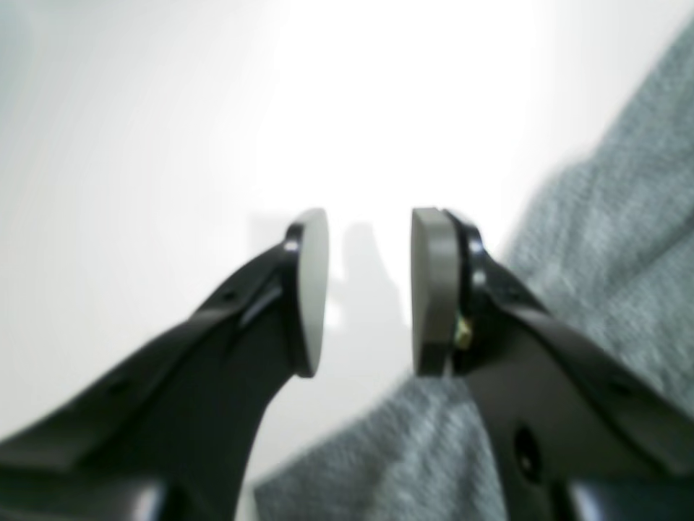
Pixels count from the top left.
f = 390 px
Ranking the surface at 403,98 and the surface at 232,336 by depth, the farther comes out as the surface at 403,98.
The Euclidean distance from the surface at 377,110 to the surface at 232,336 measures 6.7in.
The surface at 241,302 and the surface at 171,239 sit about 6.5in from each other.
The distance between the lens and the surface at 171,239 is 9.0in.
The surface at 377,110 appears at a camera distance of 8.4in.
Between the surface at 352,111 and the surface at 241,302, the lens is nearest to the surface at 241,302.
